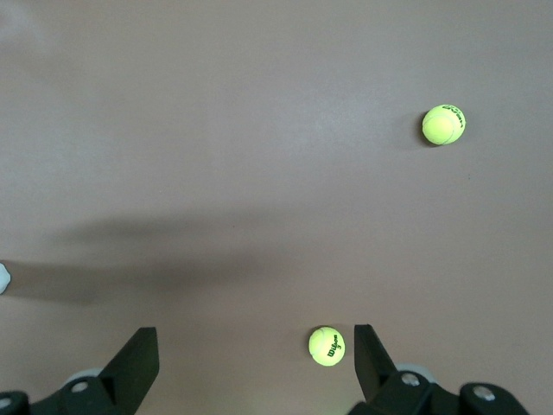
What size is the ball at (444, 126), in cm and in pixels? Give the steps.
Physical size ≈ 6.3 cm
Edge pixels: (444, 105), (444, 143)
Apparent size = 143 - 105 = 38 px
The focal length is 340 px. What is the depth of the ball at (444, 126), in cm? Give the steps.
Distance = focal length * physical size / apparent size = 340 * 6.3 / 38 = 56.4 cm
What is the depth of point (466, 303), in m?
0.649
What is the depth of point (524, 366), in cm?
66.5
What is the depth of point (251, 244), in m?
0.643
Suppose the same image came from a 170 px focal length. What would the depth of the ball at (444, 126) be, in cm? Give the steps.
Distance = focal length * physical size / apparent size = 170 * 6.3 / 38 = 28.2 cm
